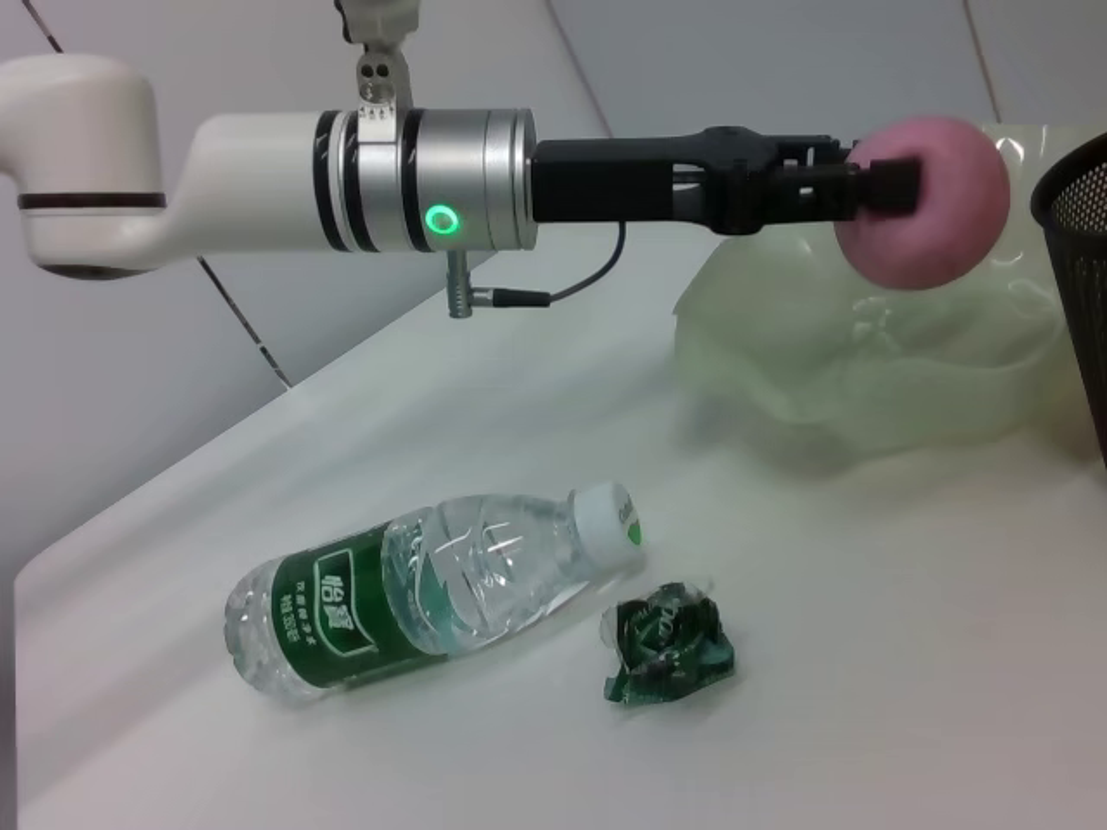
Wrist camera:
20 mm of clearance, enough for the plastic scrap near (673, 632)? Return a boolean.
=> False
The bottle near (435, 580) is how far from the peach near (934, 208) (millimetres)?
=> ~231 mm
